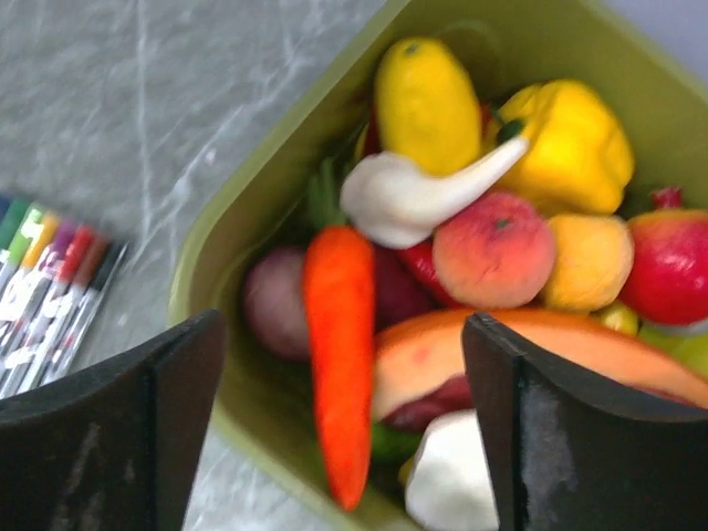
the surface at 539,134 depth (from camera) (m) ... 0.27
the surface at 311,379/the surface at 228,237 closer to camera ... surface at 228,237
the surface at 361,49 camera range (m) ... 0.22
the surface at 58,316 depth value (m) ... 0.34
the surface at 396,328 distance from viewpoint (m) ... 0.26
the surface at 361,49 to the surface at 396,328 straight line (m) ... 0.14
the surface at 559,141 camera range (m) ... 0.26
